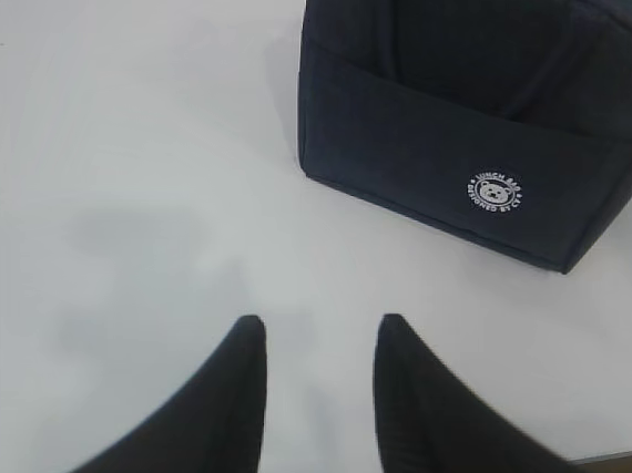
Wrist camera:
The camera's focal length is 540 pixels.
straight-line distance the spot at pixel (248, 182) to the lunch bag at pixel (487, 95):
0.185 meters
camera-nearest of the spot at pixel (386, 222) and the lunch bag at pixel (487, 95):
the lunch bag at pixel (487, 95)
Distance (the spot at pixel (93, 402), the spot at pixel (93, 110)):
0.247 meters
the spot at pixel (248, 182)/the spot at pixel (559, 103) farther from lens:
the spot at pixel (248, 182)
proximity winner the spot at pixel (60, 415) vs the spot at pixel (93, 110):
the spot at pixel (60, 415)
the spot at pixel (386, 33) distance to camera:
0.287 meters
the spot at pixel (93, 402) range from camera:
0.313 meters
